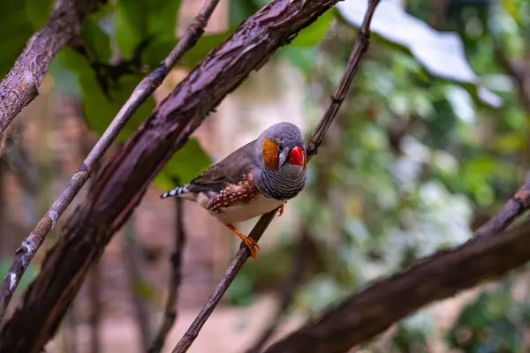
Tell me the distance from the viewpoint to the bird seen at x=251, y=180. -> around 434 mm
What distance separates the surface at x=138, y=26 from the camera? -> around 469 mm
From this vantage point, how far off is the surface at x=141, y=159? -> around 378 mm
From the camera, how far is the surface at x=183, y=110? -> around 377 mm
